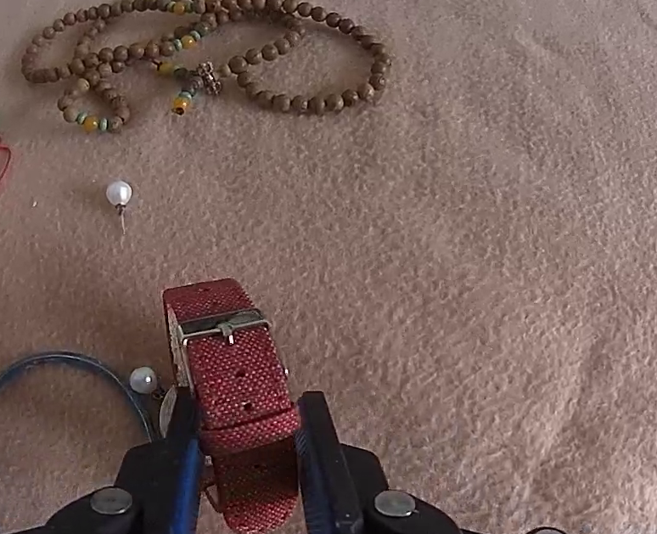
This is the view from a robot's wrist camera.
The red watch at <235, 381> lies at roughly 102 mm from the camera.
As the crow flies, pixel <651, 21> to pixel <368, 424> is 262 mm.
Pixel <368, 424> is at a depth of 146 mm.
The segment joining the red watch at <235, 381> and pixel <75, 401> has a length of 75 mm.
Pixel <67, 249> appears at a camera distance of 164 mm.
Of pixel <651, 21> and pixel <222, 166>, the one in front from the camera's view is pixel <222, 166>.
Looking through the camera, pixel <557, 285> is about 164 mm away.
